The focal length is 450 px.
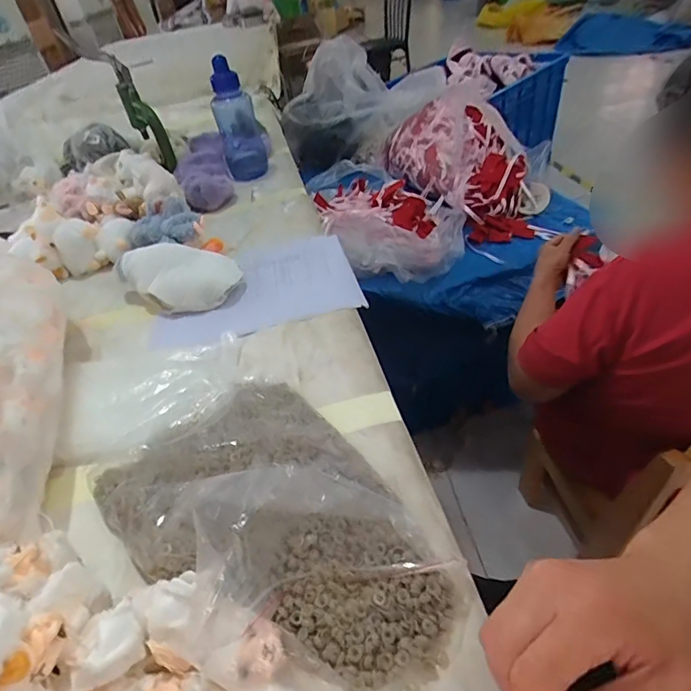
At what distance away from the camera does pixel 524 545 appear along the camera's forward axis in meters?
1.075

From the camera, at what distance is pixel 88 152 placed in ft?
3.441

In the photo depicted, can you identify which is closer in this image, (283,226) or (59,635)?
(59,635)

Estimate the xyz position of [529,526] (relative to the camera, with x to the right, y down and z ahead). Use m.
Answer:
(0.445, 0.438, 1.089)

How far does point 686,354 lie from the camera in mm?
542

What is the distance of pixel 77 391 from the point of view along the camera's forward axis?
0.539m

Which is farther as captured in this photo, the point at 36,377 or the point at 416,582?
the point at 36,377

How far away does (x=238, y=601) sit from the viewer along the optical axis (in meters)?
0.330

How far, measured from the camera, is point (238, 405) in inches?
18.69

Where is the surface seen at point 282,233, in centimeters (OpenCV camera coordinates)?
(-11.4, -20.3, 81.3)

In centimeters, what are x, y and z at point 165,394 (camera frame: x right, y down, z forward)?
(-21.4, 5.8, 53.2)

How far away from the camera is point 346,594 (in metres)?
0.338

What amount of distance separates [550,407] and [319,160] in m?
0.983

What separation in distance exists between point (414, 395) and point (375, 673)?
909mm

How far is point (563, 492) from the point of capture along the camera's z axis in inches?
36.06

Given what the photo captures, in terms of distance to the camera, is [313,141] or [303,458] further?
[313,141]

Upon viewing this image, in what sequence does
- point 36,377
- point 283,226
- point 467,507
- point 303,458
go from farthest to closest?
point 467,507 → point 283,226 → point 36,377 → point 303,458

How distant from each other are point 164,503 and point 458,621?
25.9cm

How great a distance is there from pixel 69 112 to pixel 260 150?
0.960m

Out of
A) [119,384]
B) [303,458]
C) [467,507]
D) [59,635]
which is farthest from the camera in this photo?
[467,507]

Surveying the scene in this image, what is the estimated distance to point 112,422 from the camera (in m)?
0.499

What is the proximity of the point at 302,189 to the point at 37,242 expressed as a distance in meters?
0.488

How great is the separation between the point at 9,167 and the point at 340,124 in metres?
0.839
